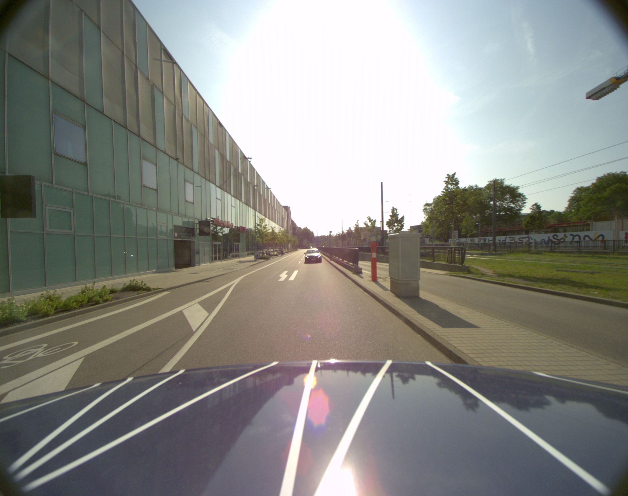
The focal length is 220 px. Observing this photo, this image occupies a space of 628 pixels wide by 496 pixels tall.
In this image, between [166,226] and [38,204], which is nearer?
[38,204]

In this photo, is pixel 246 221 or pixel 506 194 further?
pixel 506 194

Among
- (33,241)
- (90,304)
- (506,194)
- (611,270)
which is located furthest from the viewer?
(506,194)

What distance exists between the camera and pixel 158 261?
16.1 metres

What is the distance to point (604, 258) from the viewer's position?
16513 mm

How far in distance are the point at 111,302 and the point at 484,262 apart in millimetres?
20261

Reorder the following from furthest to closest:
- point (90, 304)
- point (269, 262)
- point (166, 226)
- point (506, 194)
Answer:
point (506, 194), point (269, 262), point (166, 226), point (90, 304)

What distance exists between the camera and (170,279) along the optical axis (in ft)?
43.6

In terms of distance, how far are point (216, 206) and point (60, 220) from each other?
16588 mm

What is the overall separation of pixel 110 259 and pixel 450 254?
63.1 ft

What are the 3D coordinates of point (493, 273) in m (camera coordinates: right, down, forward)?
(8.69, 1.12, 10.76)

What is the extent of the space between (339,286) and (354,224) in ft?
121

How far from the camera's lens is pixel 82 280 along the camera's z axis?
424 inches

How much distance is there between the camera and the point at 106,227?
12029 millimetres

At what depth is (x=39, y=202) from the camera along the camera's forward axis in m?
9.11

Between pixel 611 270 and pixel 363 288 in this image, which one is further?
pixel 611 270

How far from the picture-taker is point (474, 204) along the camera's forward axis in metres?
70.8

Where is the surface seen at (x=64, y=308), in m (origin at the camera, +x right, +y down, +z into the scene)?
(-6.82, 1.57, 5.99)

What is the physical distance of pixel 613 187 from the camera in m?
69.1

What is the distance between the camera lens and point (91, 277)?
11193mm

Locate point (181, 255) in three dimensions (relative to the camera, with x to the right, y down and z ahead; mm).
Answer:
(-13133, 486, 21593)

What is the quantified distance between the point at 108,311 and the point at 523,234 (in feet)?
180

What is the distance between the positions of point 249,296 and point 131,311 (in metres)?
3.53
